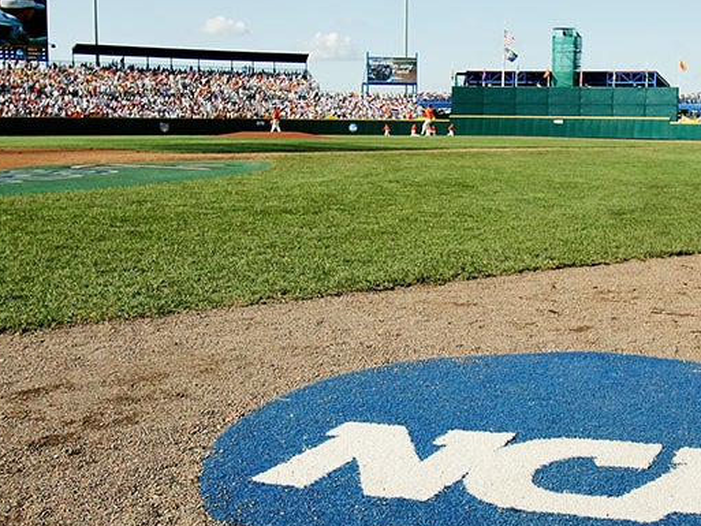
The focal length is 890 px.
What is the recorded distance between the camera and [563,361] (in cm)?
436

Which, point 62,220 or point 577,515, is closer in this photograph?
point 577,515

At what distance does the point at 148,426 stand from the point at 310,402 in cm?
67

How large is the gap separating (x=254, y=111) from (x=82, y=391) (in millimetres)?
61752

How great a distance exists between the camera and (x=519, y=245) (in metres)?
8.15

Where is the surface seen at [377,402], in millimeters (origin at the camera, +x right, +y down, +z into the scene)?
(119, 595, 3779)

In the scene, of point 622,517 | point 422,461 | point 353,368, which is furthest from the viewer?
point 353,368

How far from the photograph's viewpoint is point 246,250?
7817 mm

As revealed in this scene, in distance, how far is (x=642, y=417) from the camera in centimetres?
347

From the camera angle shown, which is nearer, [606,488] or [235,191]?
[606,488]

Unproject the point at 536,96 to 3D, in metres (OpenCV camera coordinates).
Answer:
(12.38, -11.07, 58.63)

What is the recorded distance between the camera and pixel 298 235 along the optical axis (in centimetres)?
867

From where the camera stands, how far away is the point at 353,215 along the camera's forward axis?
33.6 ft

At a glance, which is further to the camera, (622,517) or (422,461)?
(422,461)

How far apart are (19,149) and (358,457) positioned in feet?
77.3

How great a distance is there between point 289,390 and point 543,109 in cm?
5710

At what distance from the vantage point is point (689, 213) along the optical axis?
1064cm

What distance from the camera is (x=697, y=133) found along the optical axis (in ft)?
164

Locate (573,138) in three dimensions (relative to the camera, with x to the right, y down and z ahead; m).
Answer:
(13.51, -7.54, 53.16)

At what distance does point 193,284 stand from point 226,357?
1829 millimetres

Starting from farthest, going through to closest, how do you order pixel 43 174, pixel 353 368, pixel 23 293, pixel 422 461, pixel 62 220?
pixel 43 174
pixel 62 220
pixel 23 293
pixel 353 368
pixel 422 461

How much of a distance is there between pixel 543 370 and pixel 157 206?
23.9 ft

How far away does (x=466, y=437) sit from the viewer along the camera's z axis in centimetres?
329
